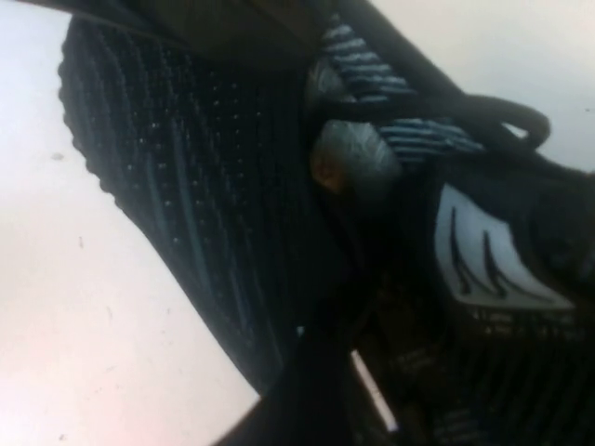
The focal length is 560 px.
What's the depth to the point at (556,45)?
From the viewpoint of this photo, the point at (556,45) is 538 millimeters away.
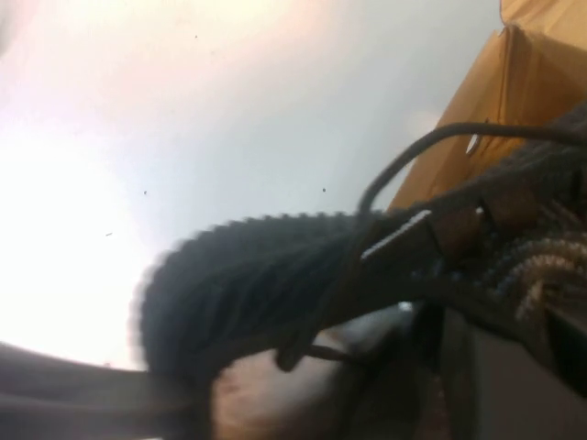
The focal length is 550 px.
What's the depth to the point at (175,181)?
From the viewpoint of this photo, the point at (175,181) is 502 millimeters away.
